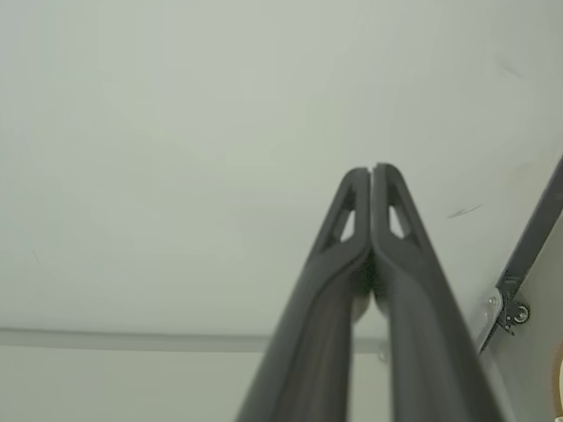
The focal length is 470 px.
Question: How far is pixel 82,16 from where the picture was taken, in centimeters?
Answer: 51.6 cm

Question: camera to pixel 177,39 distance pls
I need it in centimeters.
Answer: 53.2 cm

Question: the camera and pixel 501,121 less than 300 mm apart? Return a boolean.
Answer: False

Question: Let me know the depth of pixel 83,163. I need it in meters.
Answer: 0.647 m

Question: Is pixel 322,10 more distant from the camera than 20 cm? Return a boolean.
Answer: True

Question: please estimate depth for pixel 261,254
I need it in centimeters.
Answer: 76.3 cm

